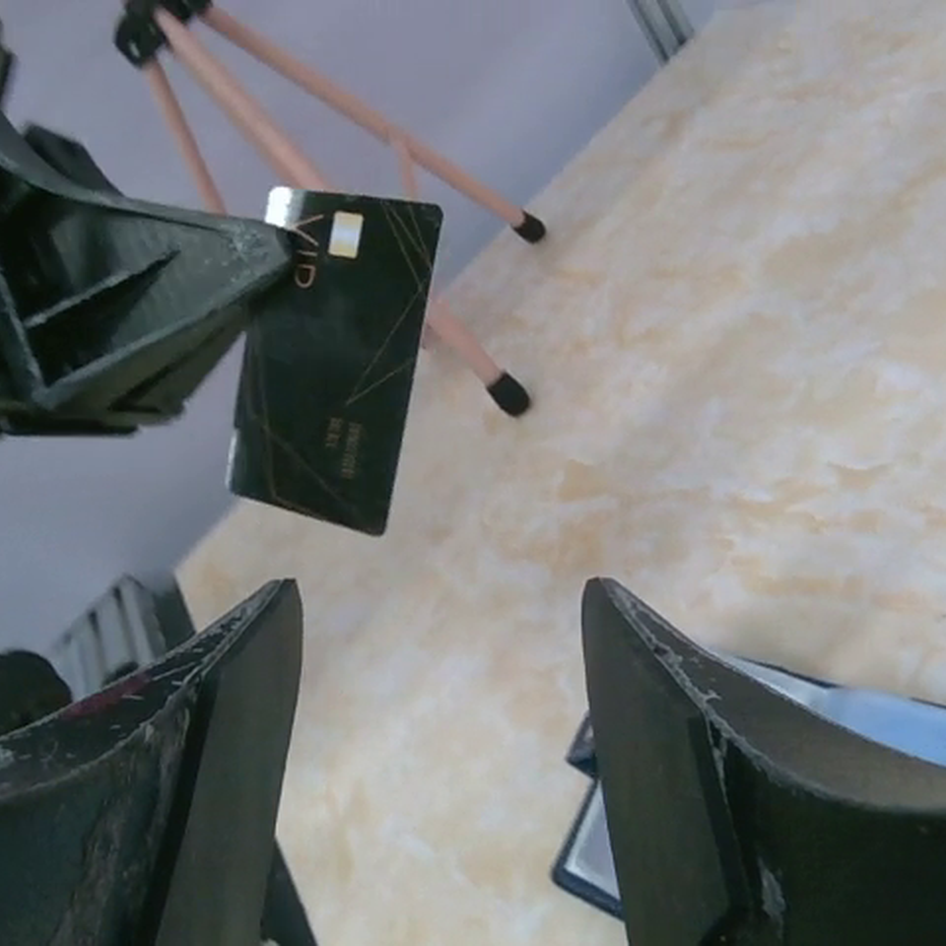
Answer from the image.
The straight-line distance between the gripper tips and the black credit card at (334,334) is 10 cm.
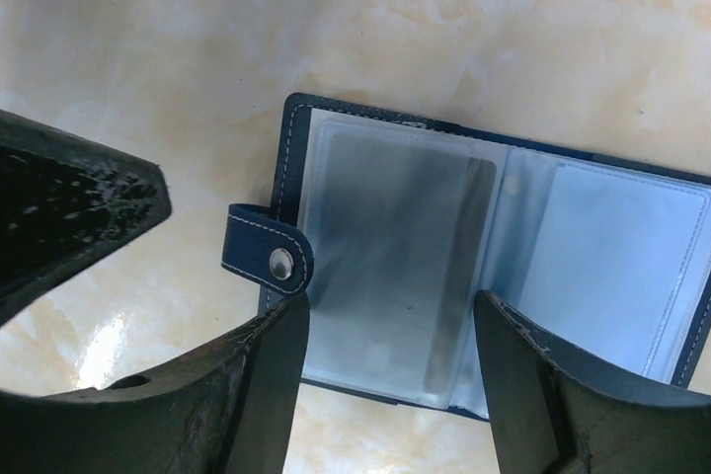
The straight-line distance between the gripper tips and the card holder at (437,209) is 3 cm.
